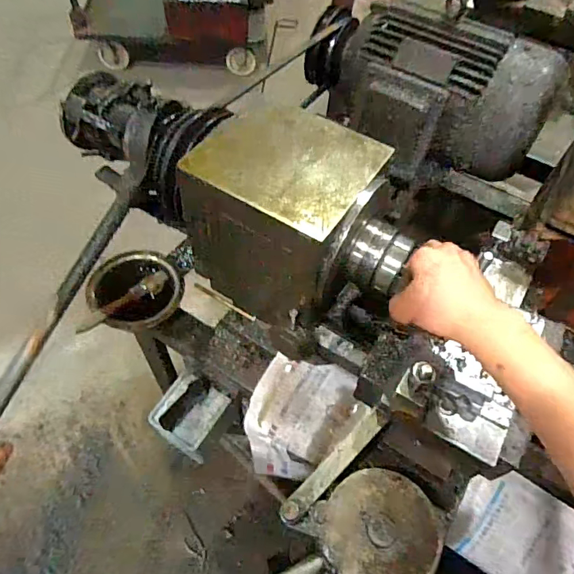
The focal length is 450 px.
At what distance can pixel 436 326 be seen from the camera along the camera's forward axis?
380 millimetres

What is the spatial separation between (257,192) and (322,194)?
2.48 inches

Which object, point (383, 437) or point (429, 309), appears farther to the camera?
point (383, 437)

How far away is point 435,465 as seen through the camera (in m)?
0.440

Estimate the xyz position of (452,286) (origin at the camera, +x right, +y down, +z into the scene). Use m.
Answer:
(0.138, -0.001, 0.380)

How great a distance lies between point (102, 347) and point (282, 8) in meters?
1.900

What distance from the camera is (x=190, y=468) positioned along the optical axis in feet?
4.043

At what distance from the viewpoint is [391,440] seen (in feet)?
1.491

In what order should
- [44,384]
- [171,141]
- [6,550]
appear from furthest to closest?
1. [44,384]
2. [6,550]
3. [171,141]

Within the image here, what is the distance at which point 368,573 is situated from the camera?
1.243 feet

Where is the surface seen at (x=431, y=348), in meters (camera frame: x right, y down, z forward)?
(0.148, 0.063, 0.467)

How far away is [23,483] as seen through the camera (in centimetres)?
121.3

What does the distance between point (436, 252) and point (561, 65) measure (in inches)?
16.57

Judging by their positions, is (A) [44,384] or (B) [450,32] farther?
(A) [44,384]

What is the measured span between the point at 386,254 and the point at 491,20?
1.052 m

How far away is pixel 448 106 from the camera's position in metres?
0.623

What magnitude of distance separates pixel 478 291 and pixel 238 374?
1.286 feet

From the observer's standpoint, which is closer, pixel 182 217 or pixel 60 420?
pixel 182 217

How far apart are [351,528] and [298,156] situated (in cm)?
35.6

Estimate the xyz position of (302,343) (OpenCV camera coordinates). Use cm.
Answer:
(1.9, 6.9, 55.1)

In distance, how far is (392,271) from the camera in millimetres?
467

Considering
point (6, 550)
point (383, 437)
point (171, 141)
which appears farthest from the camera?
point (6, 550)

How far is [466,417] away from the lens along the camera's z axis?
425mm
